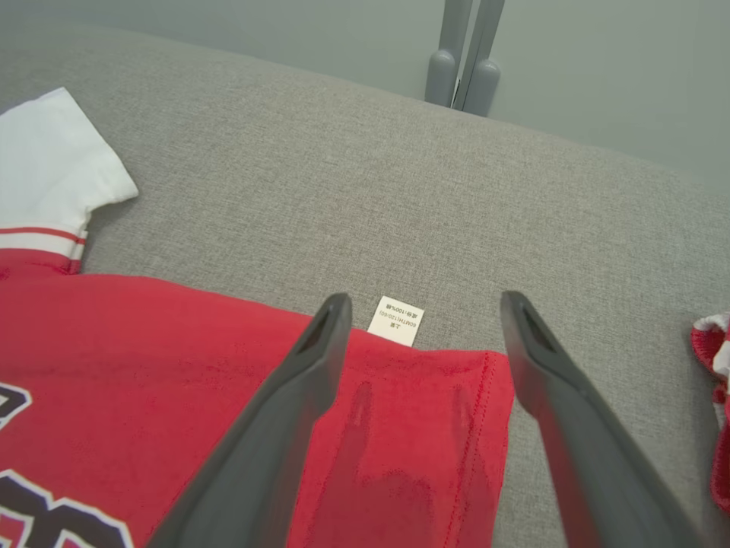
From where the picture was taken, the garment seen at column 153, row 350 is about 7.4 inches away.
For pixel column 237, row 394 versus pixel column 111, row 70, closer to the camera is pixel column 237, row 394.
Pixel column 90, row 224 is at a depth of 9.4 inches.
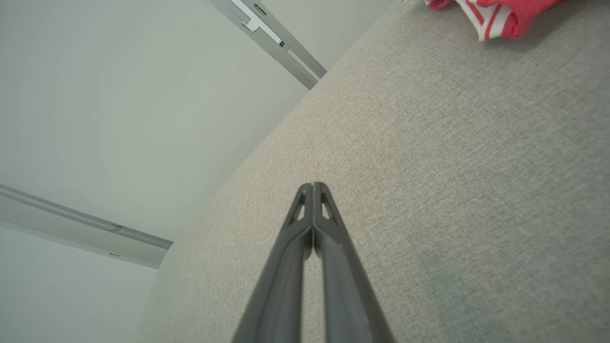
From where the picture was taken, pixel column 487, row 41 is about 6.9 inches away.
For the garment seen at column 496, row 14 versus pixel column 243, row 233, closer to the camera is the garment seen at column 496, row 14.
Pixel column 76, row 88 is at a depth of 25.4 inches.
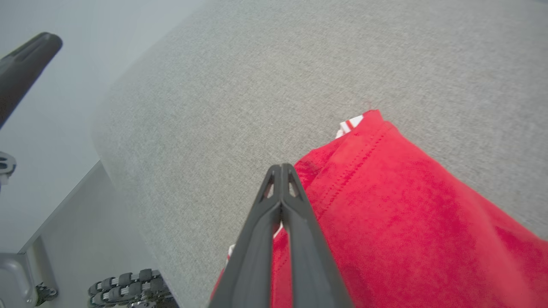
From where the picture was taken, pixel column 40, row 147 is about 22.3 inches away.
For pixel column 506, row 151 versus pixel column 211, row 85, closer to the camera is pixel column 506, row 151.
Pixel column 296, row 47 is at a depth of 9.9 inches.
